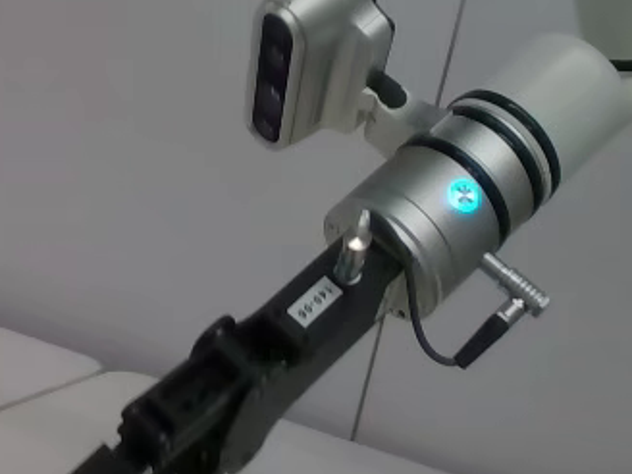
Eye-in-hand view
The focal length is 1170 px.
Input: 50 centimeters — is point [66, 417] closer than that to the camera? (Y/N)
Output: N.
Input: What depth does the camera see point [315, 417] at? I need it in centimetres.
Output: About 86.5 centimeters.
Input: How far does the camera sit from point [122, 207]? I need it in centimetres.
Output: About 89.8 centimeters.
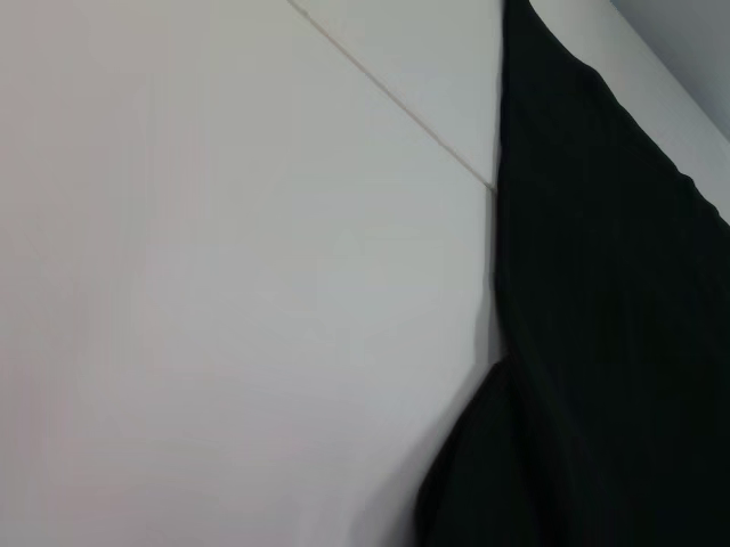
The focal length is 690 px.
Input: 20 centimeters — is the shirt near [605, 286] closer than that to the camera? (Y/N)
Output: N.
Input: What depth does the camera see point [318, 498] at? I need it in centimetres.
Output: About 19.2 centimeters.
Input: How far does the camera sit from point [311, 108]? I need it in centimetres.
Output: About 28.7 centimeters.
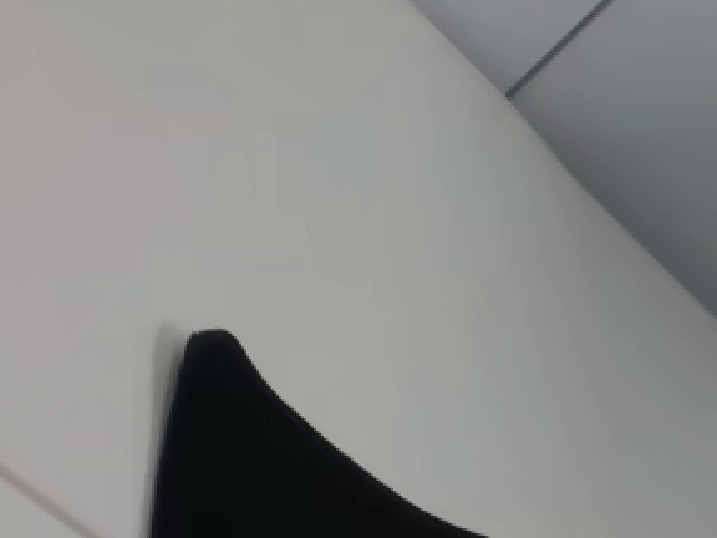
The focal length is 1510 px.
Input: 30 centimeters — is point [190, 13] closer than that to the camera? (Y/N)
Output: N.
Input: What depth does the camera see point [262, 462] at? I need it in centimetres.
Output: About 38.2 centimeters.
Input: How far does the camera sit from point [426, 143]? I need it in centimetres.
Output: About 71.8 centimeters.
